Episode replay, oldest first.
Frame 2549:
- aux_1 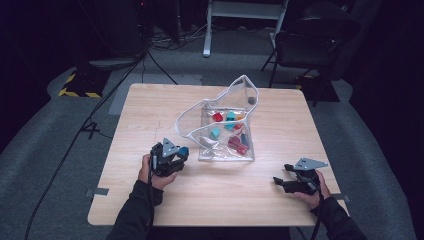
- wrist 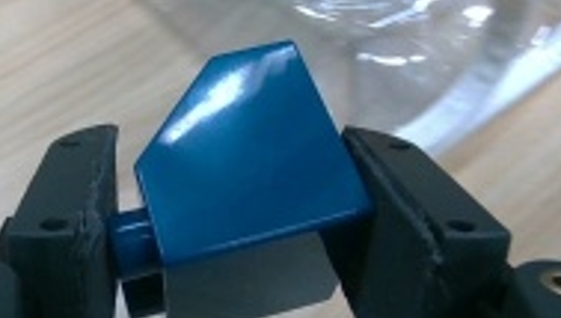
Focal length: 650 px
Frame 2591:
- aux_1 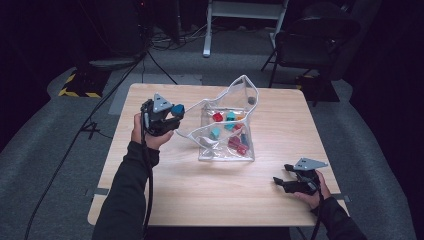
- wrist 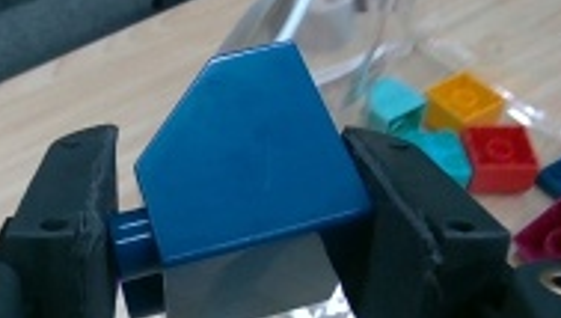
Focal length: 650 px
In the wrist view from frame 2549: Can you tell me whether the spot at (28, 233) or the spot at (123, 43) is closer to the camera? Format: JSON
{"estimate": "spot at (28, 233)"}
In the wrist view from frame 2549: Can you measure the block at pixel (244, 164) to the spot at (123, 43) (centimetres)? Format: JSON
{"estimate_cm": 13.1}
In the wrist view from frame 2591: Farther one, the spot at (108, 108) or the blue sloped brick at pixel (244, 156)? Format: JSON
{"estimate": "spot at (108, 108)"}
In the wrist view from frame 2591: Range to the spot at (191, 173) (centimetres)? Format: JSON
{"estimate_cm": 10.0}
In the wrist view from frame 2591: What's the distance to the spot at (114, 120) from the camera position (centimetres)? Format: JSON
{"estimate_cm": 39.8}
